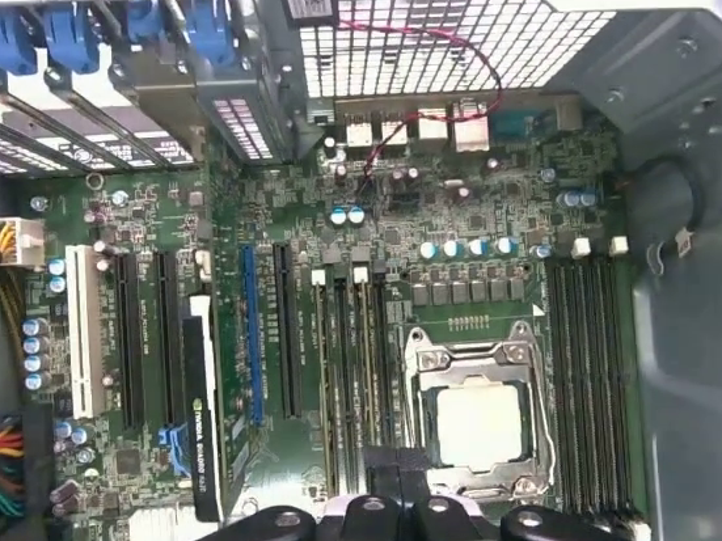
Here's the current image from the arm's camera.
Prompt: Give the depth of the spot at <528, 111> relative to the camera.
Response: About 10.6 inches from the camera.

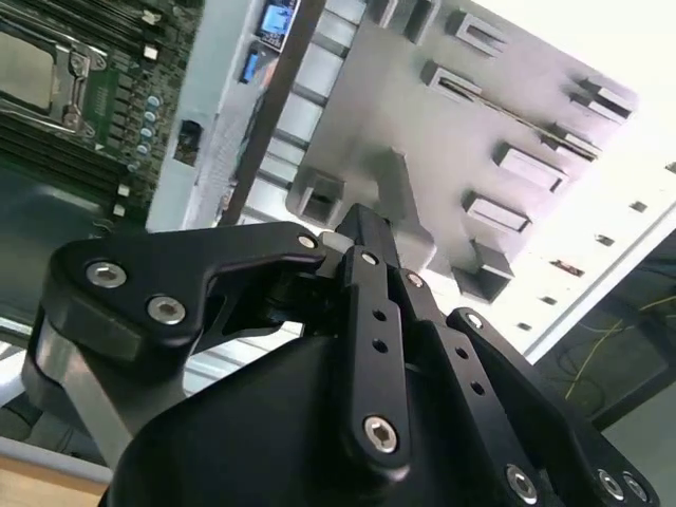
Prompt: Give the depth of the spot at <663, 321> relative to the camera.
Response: About 55.4 inches from the camera.

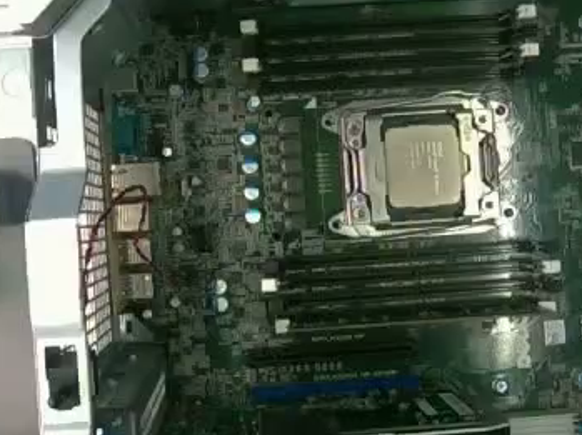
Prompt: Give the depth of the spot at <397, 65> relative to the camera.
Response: About 14.2 inches from the camera.

